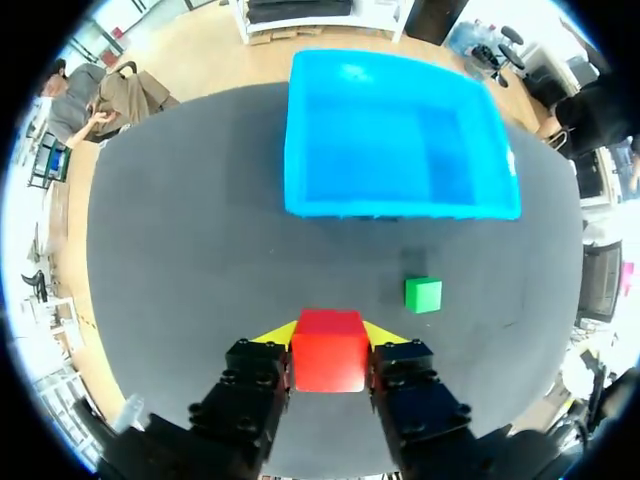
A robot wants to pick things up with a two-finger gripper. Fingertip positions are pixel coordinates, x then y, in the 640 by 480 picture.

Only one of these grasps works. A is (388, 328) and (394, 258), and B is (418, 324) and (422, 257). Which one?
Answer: B

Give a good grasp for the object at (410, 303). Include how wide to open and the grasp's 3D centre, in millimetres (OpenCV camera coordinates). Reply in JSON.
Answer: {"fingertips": [[417, 265], [423, 318]], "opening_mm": 60, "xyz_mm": [97, 52, 206]}

